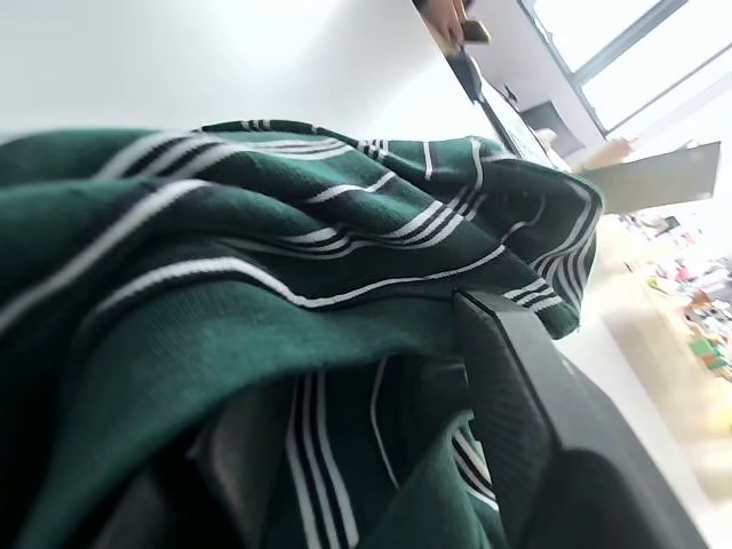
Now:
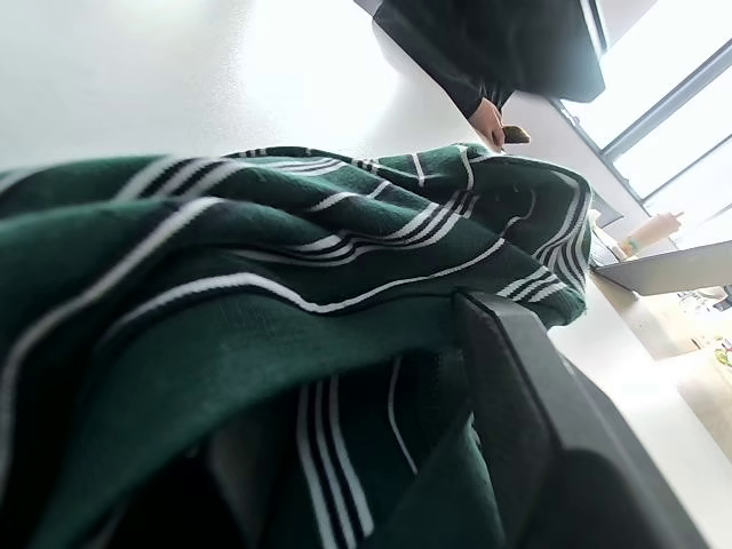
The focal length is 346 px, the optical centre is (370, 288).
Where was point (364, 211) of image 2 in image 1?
moved
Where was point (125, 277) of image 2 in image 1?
moved
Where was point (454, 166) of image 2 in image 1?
moved
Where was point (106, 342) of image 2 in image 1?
on the gripper
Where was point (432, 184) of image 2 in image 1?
moved
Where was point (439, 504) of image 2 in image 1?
moved
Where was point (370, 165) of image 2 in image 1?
on the gripper
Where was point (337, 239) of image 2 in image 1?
moved
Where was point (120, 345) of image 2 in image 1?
on the gripper
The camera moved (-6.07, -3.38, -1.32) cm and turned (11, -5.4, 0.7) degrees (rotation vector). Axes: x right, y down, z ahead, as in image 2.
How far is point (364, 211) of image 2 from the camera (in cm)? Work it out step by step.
Match in image 1: it moved, so can't triangulate
Depth by eye ≈ 9.5 cm
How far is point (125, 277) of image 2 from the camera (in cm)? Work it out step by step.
Match in image 1: it moved, so can't triangulate
Depth by eye ≈ 6.6 cm
